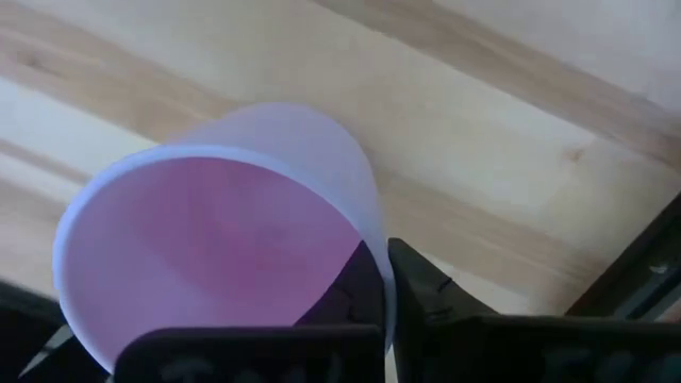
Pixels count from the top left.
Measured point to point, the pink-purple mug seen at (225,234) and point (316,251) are 4.1 centimeters apart.
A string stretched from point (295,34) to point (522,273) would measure 16.7 centimeters.
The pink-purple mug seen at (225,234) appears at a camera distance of 15.1 centimeters.
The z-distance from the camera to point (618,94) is 14.5 centimeters.
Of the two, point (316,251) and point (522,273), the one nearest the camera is point (316,251).
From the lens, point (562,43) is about 14.0 centimeters away.
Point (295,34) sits 14.9 centimeters from the camera.
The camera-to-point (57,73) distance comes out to 16.8 centimeters.
